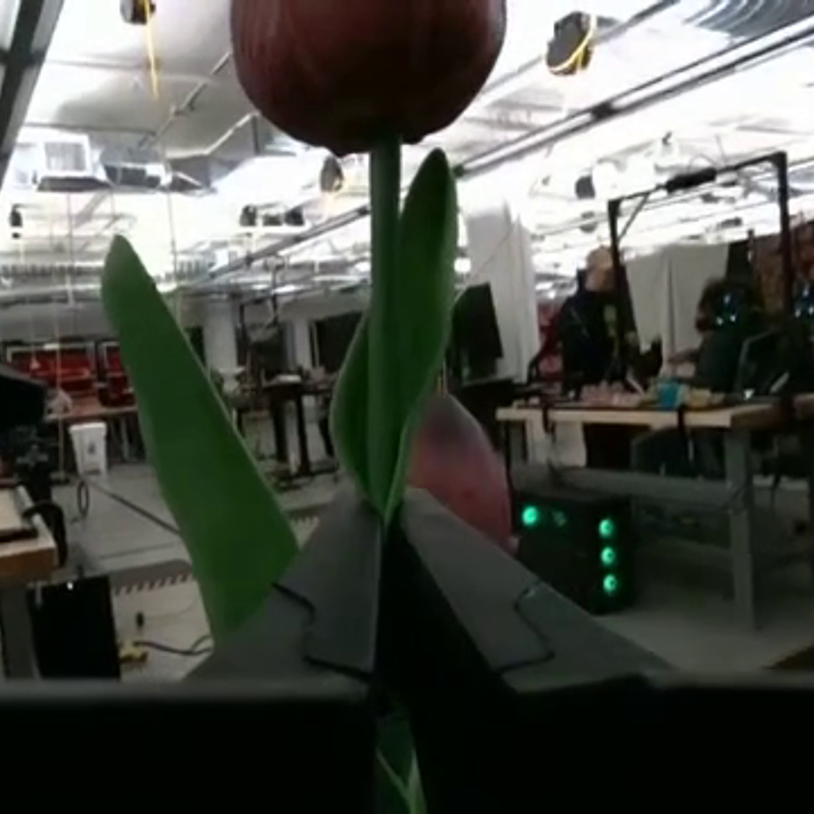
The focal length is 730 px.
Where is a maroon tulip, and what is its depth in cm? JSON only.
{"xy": [367, 57], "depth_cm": 9.3}
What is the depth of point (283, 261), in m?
5.381
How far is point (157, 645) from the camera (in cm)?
308.6
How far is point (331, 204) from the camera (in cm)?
527.6
